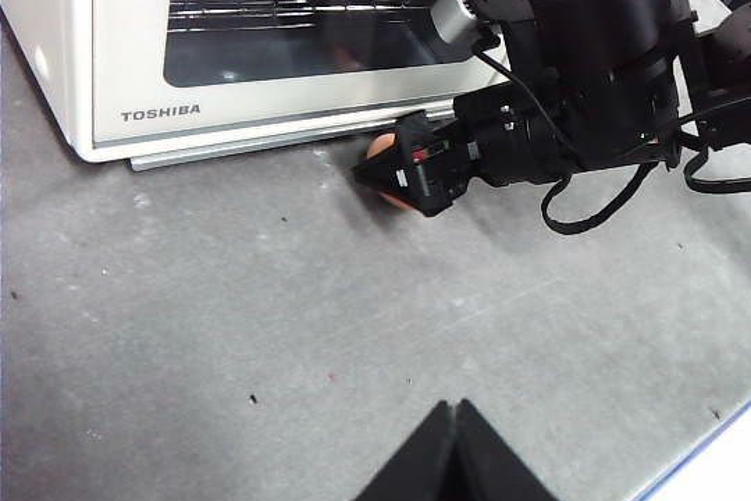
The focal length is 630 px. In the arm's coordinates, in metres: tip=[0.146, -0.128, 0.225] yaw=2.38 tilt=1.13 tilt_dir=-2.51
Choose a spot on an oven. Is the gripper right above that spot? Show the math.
Oven: at (125, 110)
Spot straight below the gripper: below the image
Gap right in the image ~ -0.131 m
Gap up in the image ~ 0.215 m
Image right, in the arm's axes = (cos(yaw), sin(yaw)) = (cos(2.38), sin(2.38)) = (-0.724, 0.690)
Image up, in the arm's axes = (-sin(yaw), cos(yaw)) = (-0.690, -0.724)
Move = gap right * image right + gap up * image up = -0.131 * (-0.724, 0.690) + 0.215 * (-0.690, -0.724) = (-0.054, -0.246) m
Goal = tip + move = (0.146, -0.128) + (-0.054, -0.246) = (0.092, -0.374) m
Distance to move = sqrt((-0.054)**2 + (-0.246)**2) = 0.252 m
Lined up (within 0.02 m)? 0.252 >= 0.02, so no
